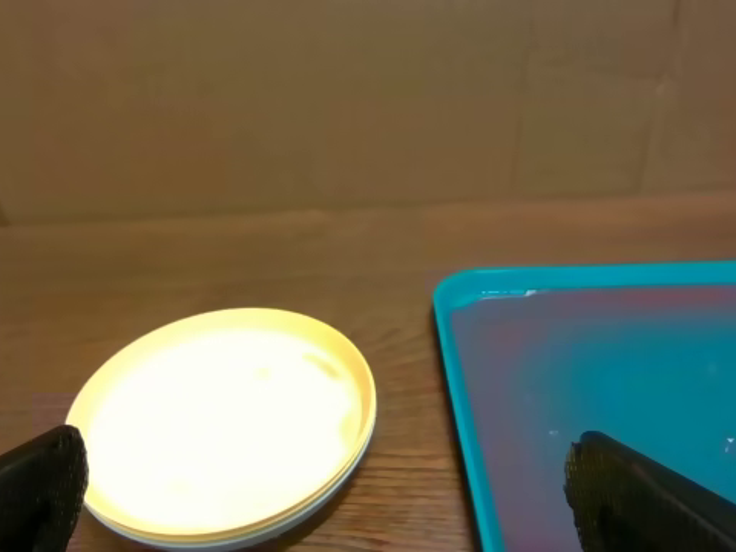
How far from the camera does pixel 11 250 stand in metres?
0.557

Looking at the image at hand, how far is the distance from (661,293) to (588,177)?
9.22 inches

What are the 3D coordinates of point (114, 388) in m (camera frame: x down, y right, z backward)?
(0.074, -0.167, -0.313)

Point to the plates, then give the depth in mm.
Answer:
(327,489), 249 mm

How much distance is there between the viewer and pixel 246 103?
572 mm

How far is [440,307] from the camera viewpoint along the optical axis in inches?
15.84

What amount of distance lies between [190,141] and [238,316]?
0.316 m

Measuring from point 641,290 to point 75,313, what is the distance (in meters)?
0.494

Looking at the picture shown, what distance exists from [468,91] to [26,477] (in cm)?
57.4

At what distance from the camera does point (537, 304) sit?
1.376 ft

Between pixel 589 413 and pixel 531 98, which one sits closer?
pixel 589 413

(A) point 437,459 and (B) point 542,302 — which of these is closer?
(A) point 437,459

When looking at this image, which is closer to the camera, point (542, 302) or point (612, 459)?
point (612, 459)

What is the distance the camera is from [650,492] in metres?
0.076

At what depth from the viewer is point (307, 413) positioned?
12.34 inches

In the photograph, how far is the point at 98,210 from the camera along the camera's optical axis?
2.087 ft

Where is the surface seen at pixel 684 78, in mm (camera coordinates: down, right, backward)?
(-214, 342, -564)

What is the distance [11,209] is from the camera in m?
0.635
